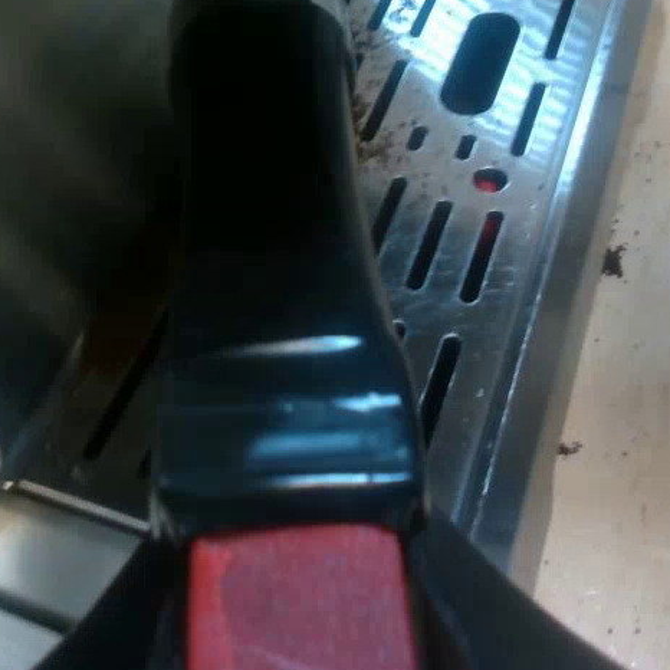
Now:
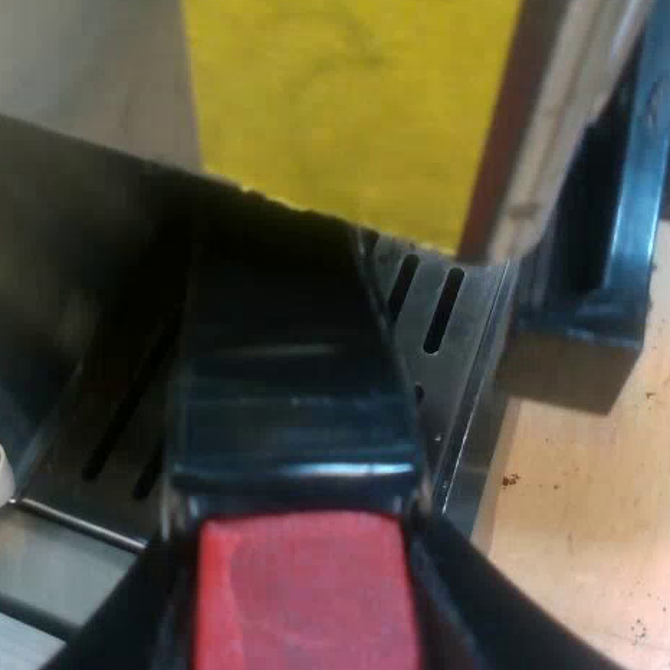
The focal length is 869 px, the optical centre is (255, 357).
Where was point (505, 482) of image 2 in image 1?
[563, 451]
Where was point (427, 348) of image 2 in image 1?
[465, 298]
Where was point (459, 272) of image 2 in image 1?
[498, 214]
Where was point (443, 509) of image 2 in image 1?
[490, 473]
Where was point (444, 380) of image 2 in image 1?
[485, 332]
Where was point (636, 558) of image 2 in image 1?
out of view
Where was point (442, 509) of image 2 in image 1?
[489, 473]
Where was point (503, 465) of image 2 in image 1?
[559, 430]
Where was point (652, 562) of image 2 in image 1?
out of view
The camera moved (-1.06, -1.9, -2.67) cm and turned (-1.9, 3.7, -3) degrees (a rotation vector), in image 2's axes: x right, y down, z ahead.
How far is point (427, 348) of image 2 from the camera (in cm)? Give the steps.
In image 1: (465, 298)
Lens distortion: small
With the camera's turn undone = (465, 298) rotated by (1.9, -3.7, 3) degrees = (410, 279)
Disparity in y = 279 - 348 = -69 px
Pixels from centre = 279 - 357 = -78 px
Depth = (focal length * move down - pixels from centre * move ahead) / disparity = (869 * (-1.9) - (-78) * (-2.67)) / (-69) = (-1651.1 - 208.26) / (-69) = -1859.36 / (-69) = 26.9 cm
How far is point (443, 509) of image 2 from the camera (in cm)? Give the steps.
In image 1: (490, 473)
Lens distortion: small
With the camera's turn undone = (490, 473) rotated by (1.9, -3.7, 3) degrees = (424, 453)
Disparity in y = 453 - 509 = -56 px
Pixels from centre = 453 - 357 = 96 px
Depth = (focal length * move down - pixels from centre * move ahead) / disparity = (869 * (-1.9) - 96 * (-2.67)) / (-56) = (-1651.1 - (-256.32)) / (-56) = -1394.78 / (-56) = 24.9 cm
